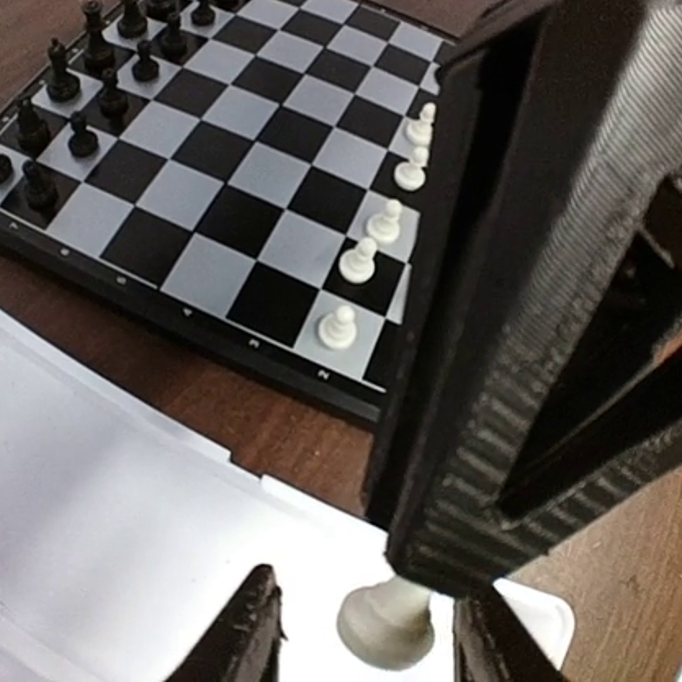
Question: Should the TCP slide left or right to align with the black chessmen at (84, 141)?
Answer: Left, as far as I can tell.

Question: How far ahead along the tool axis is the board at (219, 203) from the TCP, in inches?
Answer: 7.3 inches or so.

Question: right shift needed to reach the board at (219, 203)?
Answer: No

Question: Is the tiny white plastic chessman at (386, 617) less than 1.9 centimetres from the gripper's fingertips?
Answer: Yes

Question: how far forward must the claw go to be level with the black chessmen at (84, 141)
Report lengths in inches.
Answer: The black chessmen at (84, 141): 7.4 inches.

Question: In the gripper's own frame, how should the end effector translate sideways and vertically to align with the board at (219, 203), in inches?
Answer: The in-plane displacement from the gripper axis to the board at (219, 203) amounts to 2.8 inches to the left and 1.1 inches up.

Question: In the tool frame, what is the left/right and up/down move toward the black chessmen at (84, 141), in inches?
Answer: The gripper should go 5.6 inches to the left and 2.4 inches up.

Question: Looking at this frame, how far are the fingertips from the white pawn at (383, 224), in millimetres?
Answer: Close to 187 millimetres.

